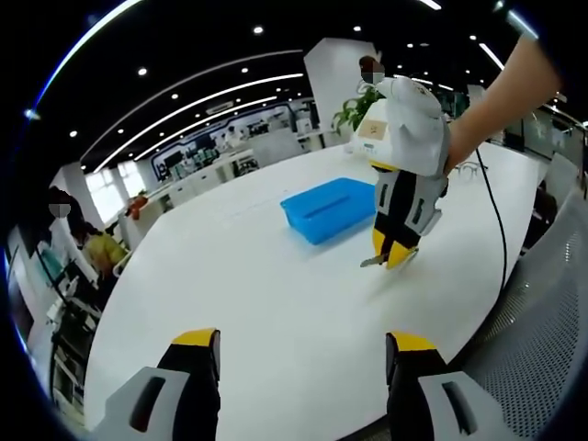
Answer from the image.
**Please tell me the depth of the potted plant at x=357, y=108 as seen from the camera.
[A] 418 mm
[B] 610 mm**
B

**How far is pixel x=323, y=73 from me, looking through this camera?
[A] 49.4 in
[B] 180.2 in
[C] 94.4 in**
C

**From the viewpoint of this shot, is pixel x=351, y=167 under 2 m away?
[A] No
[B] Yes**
B

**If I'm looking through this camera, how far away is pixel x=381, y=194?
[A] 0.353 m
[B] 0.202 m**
B

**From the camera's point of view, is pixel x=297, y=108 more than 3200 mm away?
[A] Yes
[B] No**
A

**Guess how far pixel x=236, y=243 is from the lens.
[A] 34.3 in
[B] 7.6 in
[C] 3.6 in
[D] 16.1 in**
D

